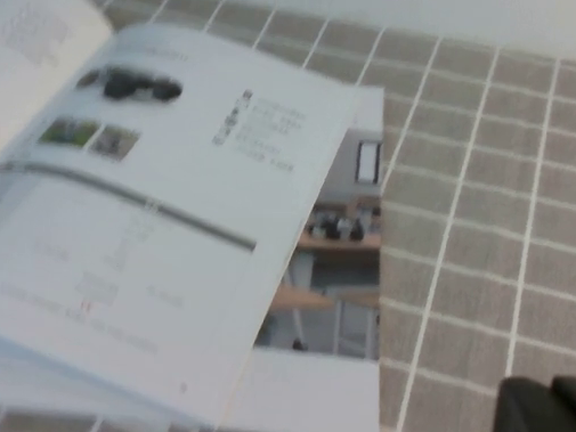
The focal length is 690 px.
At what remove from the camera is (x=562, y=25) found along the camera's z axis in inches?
21.61

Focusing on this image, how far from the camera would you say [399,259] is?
425 mm

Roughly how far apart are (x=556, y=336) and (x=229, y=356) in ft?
0.595

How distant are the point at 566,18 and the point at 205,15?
288mm

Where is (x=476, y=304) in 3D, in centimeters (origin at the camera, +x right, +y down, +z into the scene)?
(10.9, 5.2, 40.2)

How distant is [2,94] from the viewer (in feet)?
1.491

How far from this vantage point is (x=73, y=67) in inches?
19.38

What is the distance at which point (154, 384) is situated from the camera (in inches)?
13.63

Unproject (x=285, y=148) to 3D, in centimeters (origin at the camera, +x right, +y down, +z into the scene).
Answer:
(-0.2, -4.6, 47.1)

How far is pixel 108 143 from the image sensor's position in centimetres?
44.6

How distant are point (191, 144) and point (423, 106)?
182mm

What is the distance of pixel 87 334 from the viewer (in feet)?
1.167

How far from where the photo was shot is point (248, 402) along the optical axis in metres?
0.349

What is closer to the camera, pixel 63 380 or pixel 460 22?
pixel 63 380

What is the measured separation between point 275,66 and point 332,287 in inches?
7.96

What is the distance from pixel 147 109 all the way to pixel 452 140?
215 millimetres

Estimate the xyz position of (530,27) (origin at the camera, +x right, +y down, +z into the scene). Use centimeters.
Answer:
(19.0, -14.7, 55.8)

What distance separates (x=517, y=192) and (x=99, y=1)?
386mm

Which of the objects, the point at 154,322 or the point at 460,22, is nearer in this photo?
the point at 154,322

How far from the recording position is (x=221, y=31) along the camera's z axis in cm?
58.5

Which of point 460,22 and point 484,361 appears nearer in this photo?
point 484,361
